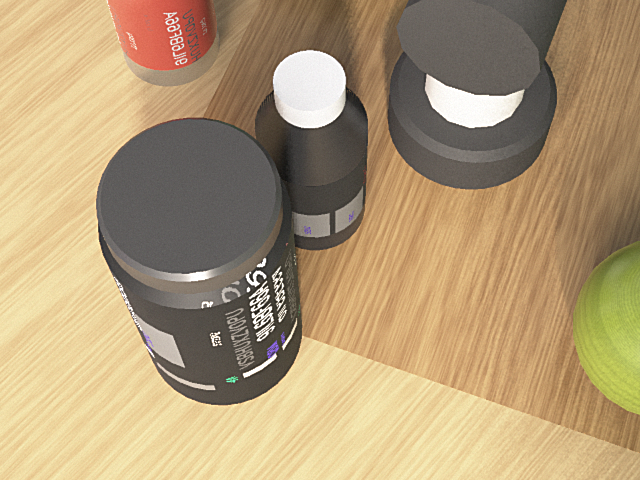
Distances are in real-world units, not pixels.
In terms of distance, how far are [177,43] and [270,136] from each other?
11.2cm

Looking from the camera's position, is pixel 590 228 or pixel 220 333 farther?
pixel 590 228

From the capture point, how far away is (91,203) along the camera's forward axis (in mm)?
552

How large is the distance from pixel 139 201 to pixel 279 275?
60mm

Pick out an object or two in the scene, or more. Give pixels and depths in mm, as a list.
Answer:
- jar (204,257): 380 mm

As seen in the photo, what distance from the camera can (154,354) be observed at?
0.466 meters

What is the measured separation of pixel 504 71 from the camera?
459 millimetres

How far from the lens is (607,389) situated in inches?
18.37

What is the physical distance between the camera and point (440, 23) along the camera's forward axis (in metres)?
0.448

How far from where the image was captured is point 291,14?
0.601 metres

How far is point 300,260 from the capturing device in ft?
1.756

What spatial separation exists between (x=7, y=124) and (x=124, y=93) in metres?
0.063

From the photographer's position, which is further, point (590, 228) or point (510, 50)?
point (590, 228)

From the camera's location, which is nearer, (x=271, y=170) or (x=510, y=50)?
(x=271, y=170)

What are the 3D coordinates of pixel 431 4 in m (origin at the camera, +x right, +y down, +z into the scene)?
(0.045, -0.095, 0.440)

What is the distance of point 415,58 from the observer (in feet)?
1.562

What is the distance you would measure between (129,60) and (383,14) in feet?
0.463

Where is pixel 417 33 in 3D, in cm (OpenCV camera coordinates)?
(4.1, -8.7, 46.0)
